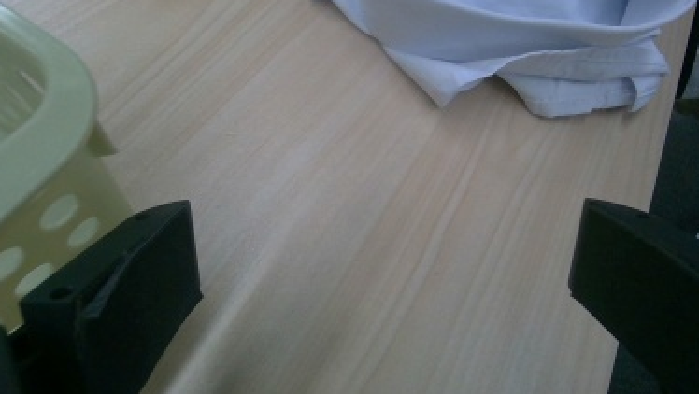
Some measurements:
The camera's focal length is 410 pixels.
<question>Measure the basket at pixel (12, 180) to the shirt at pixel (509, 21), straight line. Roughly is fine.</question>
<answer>About 173 mm, straight-line.</answer>
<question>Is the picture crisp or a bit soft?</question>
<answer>The picture is a bit soft and grainy, with slightly blurred detail.</answer>
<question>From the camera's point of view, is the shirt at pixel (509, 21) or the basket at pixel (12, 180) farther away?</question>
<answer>The shirt, it's more distant.</answer>
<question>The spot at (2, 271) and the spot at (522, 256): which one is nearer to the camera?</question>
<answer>Looks like the spot at (2, 271).</answer>
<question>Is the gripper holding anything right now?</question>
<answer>No, its jaws are open with nothing between them.</answer>
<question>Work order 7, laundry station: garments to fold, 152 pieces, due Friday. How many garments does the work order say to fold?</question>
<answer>152 pieces</answer>
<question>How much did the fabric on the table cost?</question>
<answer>Can't tell from the photo.</answer>
